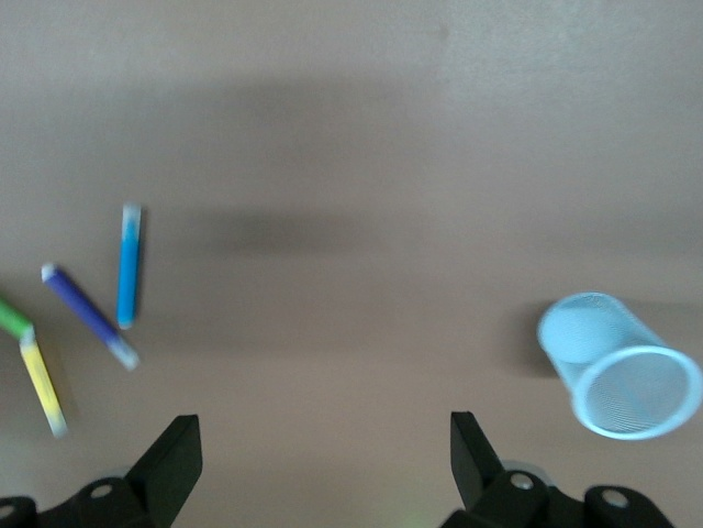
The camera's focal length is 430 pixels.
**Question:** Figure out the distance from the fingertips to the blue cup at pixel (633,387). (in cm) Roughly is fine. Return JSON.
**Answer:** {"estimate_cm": 34}

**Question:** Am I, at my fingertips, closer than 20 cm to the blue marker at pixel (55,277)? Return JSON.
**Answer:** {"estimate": false}

